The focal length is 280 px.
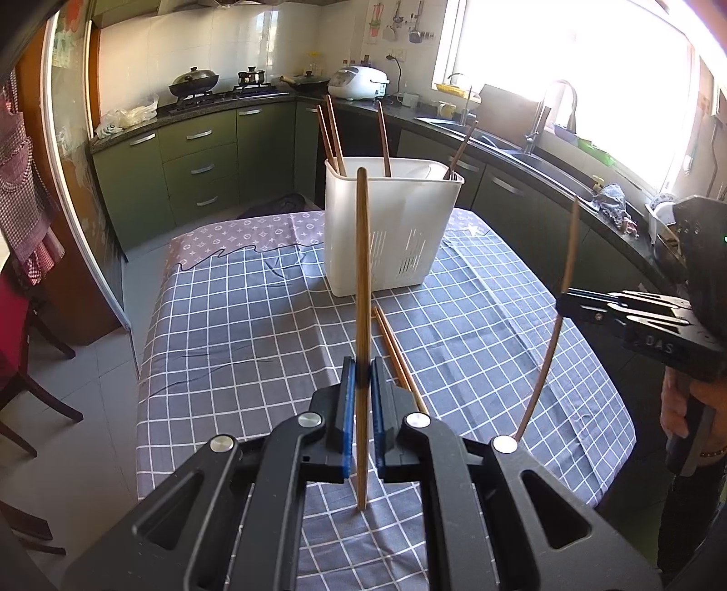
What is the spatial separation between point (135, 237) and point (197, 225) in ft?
1.443

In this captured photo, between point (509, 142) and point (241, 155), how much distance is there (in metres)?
1.501

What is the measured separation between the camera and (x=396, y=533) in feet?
0.551

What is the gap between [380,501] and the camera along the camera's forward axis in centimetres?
18.8

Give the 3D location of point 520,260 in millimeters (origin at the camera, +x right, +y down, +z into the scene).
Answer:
(301, -70, 466)

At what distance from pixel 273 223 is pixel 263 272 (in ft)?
0.420

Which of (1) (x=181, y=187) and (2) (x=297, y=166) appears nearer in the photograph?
(1) (x=181, y=187)

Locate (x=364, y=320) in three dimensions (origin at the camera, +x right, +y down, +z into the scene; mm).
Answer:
(1, 10, 119)

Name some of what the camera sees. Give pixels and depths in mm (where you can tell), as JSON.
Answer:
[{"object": "wok", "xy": [195, 82]}, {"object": "white utensil holder", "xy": [386, 236], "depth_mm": 293}, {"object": "checked tablecloth", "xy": [236, 318], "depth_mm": 304}, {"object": "wooden chopstick", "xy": [362, 291], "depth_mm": 118}, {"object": "white rice cooker", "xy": [359, 82], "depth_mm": 1169}]

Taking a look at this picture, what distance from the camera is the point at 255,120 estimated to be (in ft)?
4.374

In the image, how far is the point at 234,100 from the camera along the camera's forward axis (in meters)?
1.175

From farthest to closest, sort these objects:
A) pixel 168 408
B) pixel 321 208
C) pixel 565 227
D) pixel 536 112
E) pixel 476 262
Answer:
pixel 321 208 > pixel 536 112 > pixel 565 227 > pixel 476 262 > pixel 168 408

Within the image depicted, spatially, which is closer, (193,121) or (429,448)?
(429,448)

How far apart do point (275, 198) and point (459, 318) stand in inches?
72.15

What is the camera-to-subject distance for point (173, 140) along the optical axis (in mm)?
1075

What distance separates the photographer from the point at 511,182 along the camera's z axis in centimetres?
74.9

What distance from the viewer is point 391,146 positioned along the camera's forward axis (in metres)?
1.067

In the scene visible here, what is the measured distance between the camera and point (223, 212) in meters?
1.632
